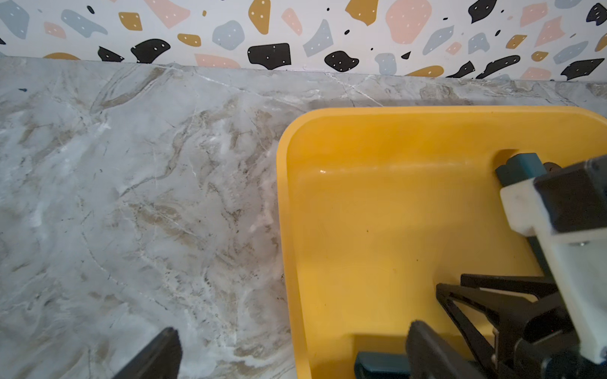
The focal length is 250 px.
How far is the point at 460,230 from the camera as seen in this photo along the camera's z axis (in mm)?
265

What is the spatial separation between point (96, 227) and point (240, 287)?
139 millimetres

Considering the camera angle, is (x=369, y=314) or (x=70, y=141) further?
(x=70, y=141)

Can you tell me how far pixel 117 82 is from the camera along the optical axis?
285 millimetres

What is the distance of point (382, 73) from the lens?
387mm

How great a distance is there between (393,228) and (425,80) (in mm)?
229

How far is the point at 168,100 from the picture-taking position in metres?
0.285

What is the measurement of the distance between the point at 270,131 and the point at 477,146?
0.743 feet

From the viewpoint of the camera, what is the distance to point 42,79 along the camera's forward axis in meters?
0.271

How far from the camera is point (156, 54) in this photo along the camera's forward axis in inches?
12.03

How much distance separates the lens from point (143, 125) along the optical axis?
26.6cm

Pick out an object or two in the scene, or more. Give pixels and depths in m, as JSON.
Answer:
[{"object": "dark teal pruning plier", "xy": [381, 366], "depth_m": 0.181}]

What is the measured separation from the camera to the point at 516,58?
40.8 cm

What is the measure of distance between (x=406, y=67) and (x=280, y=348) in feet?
1.250

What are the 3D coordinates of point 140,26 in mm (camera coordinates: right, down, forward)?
(-186, -173, 281)

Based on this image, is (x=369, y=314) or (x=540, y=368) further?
(x=369, y=314)

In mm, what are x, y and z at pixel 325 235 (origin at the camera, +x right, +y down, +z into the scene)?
(20, 41, 238)

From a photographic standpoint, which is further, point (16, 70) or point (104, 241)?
point (16, 70)
